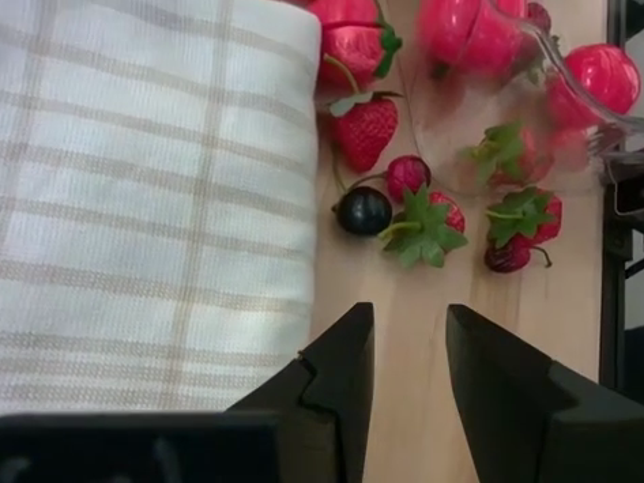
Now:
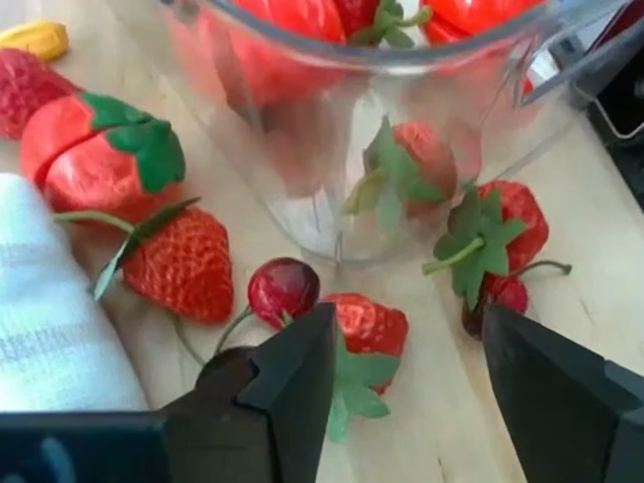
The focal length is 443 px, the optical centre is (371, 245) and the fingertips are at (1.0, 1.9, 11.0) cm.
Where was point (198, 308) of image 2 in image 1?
[363, 155]
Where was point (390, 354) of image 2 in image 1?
[460, 236]
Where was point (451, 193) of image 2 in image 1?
[521, 181]
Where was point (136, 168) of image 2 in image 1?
[380, 58]
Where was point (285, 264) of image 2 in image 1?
[419, 162]
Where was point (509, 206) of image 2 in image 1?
[549, 206]
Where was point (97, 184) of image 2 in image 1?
[357, 53]
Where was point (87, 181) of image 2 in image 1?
[354, 49]
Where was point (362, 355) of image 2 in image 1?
[447, 231]
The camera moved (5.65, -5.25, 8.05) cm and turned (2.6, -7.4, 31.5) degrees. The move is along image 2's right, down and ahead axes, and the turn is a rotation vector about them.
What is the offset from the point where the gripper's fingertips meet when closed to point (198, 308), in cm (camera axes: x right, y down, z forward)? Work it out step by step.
In image 1: (363, 155)
Lens distortion: small
Without the rotation = (363, 155) rotated by (-2.6, 7.4, -31.5) degrees = (377, 177)
Disparity in x = 377 - 198 = 179 px
Pixels from centre = 377 - 371 = 6 px
Depth = (focal length * move right - pixels from centre * move ahead) / disparity = (443 * 5.65 - 6 * 8.05) / 179 = (2502.95 - 48.3) / 179 = 2454.65 / 179 = 13.7 cm
Right of the camera = (x - centre x) * depth / focal length = (198 - 371) * 13.7 / 443 = -5.4 cm
Down from the camera = (y - centre y) * depth / focal length = (308 - 245) * 13.7 / 443 = 1.9 cm
Offset = (right, down, depth) - fingertips = (-5.4, 1.9, 13.7) - (1.0, 1.9, 11.0) = (-6.4, 0.0, 2.7) cm
Between the fingers? no
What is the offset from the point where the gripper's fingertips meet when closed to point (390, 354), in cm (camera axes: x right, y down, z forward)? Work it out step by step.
In image 1: (460, 236)
Lens distortion: small
Without the rotation = (460, 236) rotated by (-2.6, 7.4, -31.5) degrees = (505, 193)
Disparity in y = 193 - 354 = -161 px
Pixels from centre = 193 - 245 = -52 px
Depth = (focal length * move down - pixels from centre * move ahead) / disparity = (443 * (-5.25) - (-52) * 8.05) / (-161) = (-2325.75 - (-418.6)) / (-161) = -1907.15 / (-161) = 11.8 cm
Right of the camera = (x - centre x) * depth / focal length = (390 - 371) * 11.8 / 443 = 0.5 cm
Down from the camera = (y - centre y) * depth / focal length = (354 - 245) * 11.8 / 443 = 2.9 cm
Offset = (right, down, depth) - fingertips = (0.5, 2.9, 11.8) - (1.0, 1.9, 11.0) = (-0.5, 1.0, 0.8) cm
Between the fingers? maybe
